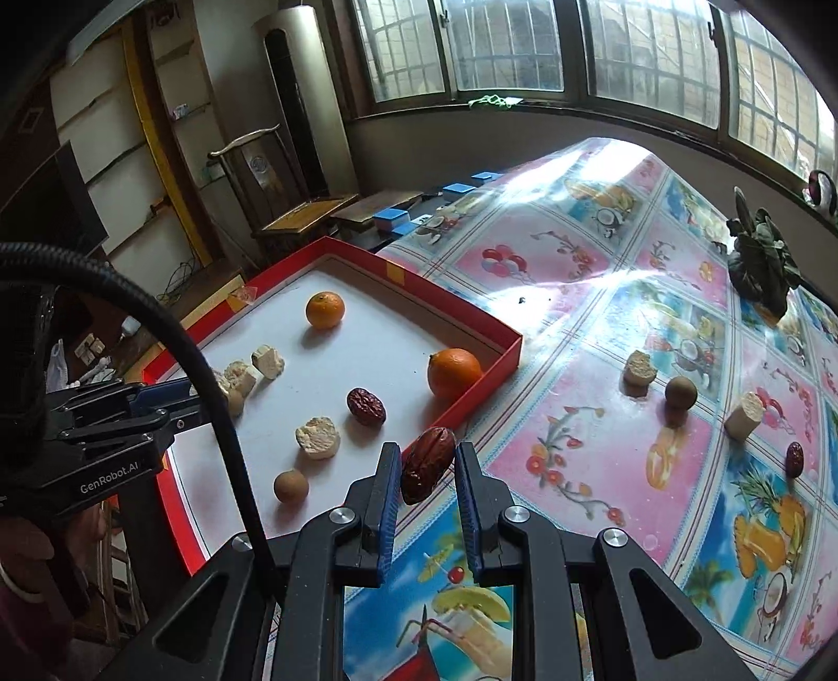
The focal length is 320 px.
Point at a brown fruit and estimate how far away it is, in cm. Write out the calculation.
Location: (432, 454)
Endpoints: (408, 453), (442, 476)
Span in the image = √((442 − 408)² + (476 − 453)²) = 41 px
True span ≈ 1.5 cm
Distance = focal length × true span ÷ span in the image = 320 × 1.5 ÷ 41 = 11.7 cm
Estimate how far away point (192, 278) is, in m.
1.56
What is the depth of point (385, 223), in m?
0.39
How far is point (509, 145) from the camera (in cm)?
110.1
